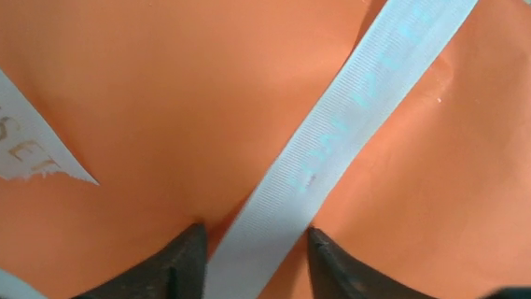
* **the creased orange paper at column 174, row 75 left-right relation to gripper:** left
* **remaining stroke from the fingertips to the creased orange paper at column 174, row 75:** 2.5 cm
